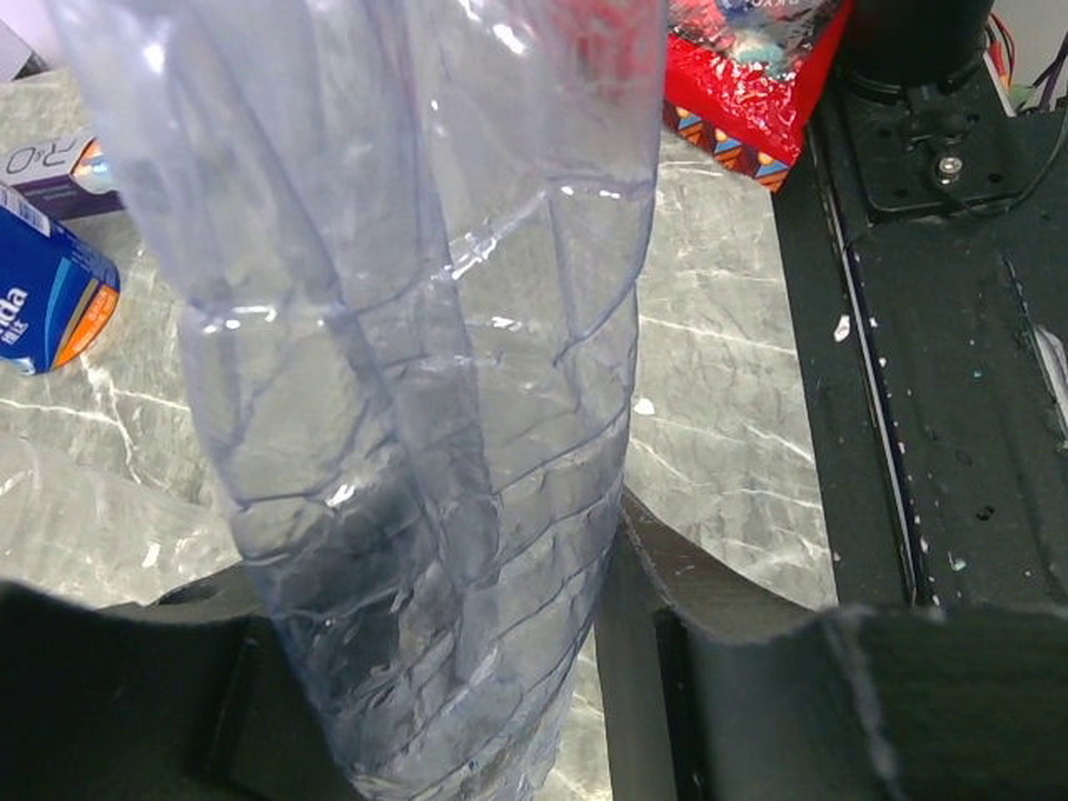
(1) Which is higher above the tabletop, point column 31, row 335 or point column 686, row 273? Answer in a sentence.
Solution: Point column 31, row 335 is higher.
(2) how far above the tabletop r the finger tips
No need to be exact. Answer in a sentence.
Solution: I'd estimate 6 inches.
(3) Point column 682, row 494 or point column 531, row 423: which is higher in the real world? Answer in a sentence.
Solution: Point column 531, row 423 is higher.
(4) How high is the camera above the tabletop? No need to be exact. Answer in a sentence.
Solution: It's 11 inches up.
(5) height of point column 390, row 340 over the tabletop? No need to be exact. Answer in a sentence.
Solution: Its height is 9 inches.
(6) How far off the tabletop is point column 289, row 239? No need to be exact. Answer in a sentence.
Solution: It's 10 inches up.
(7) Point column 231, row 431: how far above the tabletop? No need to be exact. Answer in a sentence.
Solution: It's 10 inches up.
